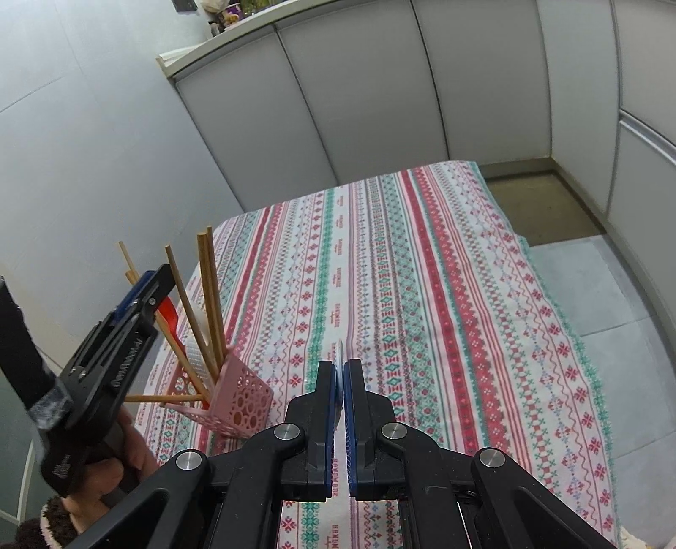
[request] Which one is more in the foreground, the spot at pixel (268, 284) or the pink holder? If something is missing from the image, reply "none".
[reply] pink holder
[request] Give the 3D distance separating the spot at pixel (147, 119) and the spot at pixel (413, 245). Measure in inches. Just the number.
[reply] 32.1
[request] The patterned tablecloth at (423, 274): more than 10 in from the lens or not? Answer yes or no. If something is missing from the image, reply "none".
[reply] Yes
